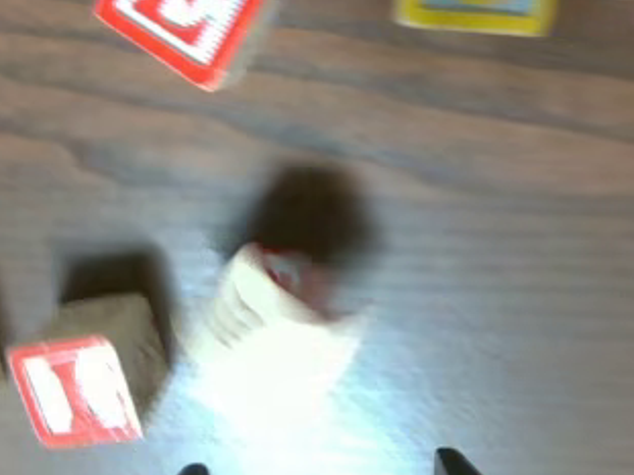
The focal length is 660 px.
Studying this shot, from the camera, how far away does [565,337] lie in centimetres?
18.8

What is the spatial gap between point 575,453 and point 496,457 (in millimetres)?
24

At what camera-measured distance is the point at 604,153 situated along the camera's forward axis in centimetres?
17.3

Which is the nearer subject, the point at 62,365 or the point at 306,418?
the point at 62,365

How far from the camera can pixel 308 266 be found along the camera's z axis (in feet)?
0.59

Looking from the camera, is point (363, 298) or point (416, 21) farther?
point (363, 298)

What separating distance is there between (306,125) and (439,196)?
0.132 feet

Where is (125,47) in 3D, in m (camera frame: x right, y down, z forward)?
(-0.050, -0.049, 0.173)

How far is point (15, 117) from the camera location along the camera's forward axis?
0.18 m

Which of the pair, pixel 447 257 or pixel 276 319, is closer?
pixel 276 319

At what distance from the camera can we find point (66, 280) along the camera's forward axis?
19.4 centimetres

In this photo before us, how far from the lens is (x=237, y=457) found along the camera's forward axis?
20.8 centimetres

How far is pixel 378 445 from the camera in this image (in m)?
0.20

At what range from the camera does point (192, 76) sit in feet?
0.47

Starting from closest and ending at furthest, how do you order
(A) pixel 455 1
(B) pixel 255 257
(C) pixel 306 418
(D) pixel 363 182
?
(A) pixel 455 1 → (B) pixel 255 257 → (D) pixel 363 182 → (C) pixel 306 418

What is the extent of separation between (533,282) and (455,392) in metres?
0.04

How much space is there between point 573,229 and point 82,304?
0.14 meters

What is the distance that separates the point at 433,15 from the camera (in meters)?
0.14

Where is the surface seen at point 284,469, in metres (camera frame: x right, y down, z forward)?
(-0.010, 0.074, 0.208)

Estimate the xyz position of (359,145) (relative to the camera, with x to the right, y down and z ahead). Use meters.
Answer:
(0.011, -0.024, 0.176)

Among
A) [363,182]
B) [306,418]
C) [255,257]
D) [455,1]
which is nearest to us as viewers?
[455,1]

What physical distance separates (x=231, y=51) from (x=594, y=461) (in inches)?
6.28

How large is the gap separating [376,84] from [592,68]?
0.175ft
